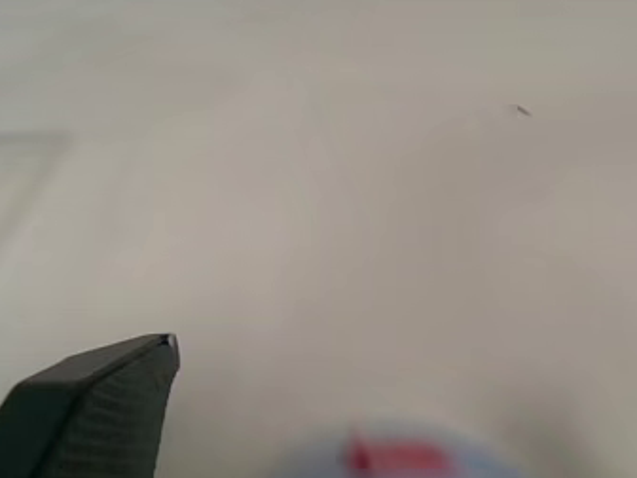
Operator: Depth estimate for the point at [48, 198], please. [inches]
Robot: 9.8 inches
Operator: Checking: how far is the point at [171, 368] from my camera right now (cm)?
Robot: 10.3 centimeters
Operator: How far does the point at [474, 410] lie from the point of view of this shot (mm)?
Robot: 150 millimeters
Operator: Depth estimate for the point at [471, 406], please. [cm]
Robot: 15.1 centimeters
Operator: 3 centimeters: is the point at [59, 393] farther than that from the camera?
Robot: yes
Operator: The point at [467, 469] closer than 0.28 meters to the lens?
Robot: yes
